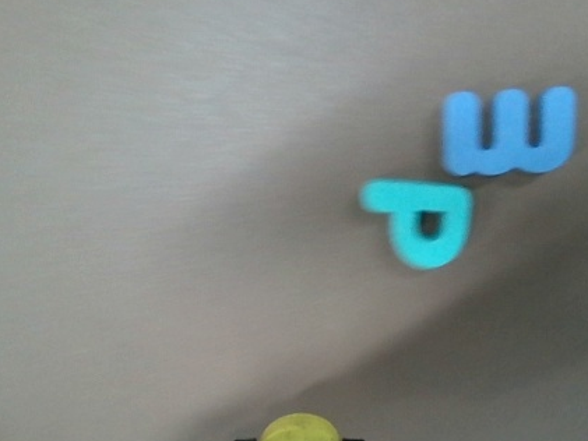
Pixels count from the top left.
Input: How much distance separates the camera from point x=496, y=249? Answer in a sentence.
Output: In camera coordinates, point x=496, y=249 has a depth of 16.6 centimeters.
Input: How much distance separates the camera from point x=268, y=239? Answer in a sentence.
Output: In camera coordinates, point x=268, y=239 has a depth of 17.3 centimeters.
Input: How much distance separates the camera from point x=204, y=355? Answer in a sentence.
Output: In camera coordinates, point x=204, y=355 has a depth of 18.1 centimeters.
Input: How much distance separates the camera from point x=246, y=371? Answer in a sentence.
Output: In camera coordinates, point x=246, y=371 has a depth of 18.0 centimeters.
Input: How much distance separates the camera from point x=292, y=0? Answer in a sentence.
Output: In camera coordinates, point x=292, y=0 has a depth of 16.2 centimeters.
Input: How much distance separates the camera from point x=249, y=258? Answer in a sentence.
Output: In camera coordinates, point x=249, y=258 has a depth of 17.4 centimeters.
